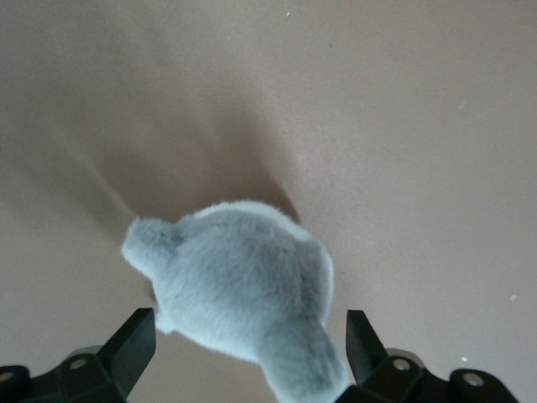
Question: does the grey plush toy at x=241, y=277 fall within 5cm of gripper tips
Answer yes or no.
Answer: Yes.

